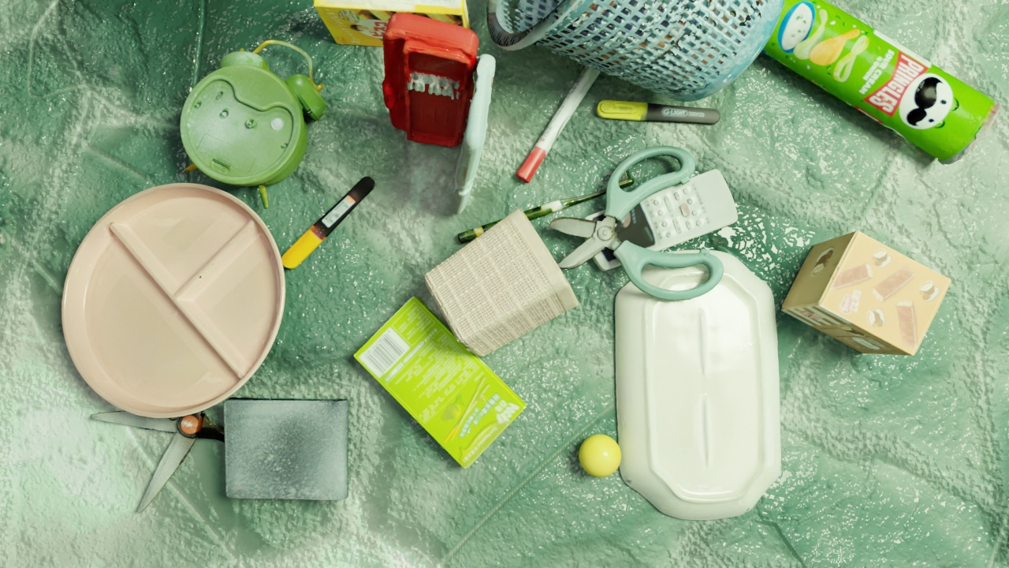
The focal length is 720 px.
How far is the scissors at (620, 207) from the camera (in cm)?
69.7
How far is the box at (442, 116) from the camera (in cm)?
63.4
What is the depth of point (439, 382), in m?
0.696
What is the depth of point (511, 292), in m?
0.632
